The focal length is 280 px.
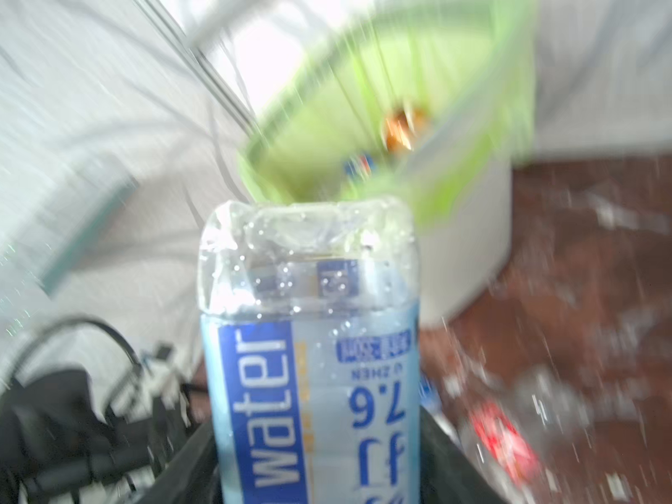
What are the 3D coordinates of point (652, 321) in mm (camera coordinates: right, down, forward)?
(341, 71, 332)

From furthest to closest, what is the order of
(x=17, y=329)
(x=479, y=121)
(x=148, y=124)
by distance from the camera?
(x=148, y=124)
(x=17, y=329)
(x=479, y=121)

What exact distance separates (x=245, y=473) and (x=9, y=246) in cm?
67.1

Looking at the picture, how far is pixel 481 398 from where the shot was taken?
14.54 inches

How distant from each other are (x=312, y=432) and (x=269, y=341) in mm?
22

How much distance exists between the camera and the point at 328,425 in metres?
0.061

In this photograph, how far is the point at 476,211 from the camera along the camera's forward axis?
0.935 ft

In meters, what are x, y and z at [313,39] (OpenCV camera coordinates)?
(-0.042, -0.356, 0.510)

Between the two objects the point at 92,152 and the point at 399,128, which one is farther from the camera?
the point at 92,152

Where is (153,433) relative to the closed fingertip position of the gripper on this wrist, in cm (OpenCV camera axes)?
(-19.0, 13.2, 19.8)

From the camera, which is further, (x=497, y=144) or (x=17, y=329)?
(x=17, y=329)

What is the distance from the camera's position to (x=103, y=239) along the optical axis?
0.554m

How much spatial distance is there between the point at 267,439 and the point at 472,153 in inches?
8.56

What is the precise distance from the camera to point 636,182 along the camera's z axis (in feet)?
1.318

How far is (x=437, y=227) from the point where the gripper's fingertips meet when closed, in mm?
213

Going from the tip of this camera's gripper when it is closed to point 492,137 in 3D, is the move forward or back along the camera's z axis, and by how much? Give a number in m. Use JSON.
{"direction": "forward", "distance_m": 0.120}

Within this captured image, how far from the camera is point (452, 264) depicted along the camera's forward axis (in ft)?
1.116

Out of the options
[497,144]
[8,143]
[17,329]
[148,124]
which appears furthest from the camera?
[148,124]

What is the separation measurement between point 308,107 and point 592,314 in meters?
0.422

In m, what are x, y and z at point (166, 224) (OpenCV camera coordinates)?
(-0.403, -0.060, 0.645)

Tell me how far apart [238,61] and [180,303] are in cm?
54.8

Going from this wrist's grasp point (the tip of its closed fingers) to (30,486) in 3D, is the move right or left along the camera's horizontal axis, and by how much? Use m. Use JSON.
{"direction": "left", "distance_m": 0.278}

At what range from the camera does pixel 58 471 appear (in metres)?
0.253

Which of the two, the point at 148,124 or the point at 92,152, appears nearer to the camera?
the point at 92,152

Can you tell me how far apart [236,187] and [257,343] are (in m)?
0.786

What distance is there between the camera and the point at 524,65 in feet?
0.655

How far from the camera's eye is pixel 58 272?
478mm
